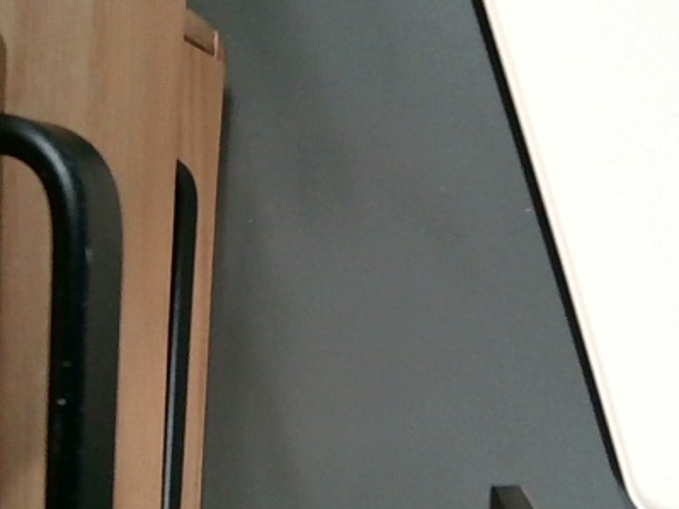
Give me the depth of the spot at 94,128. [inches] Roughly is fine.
7 inches
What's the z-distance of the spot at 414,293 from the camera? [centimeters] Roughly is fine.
37 centimeters
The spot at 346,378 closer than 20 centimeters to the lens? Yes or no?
No
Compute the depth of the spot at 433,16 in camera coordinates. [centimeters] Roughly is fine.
36 centimeters
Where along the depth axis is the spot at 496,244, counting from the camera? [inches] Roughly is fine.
14 inches
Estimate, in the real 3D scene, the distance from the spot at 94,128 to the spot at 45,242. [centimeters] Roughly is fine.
4 centimeters
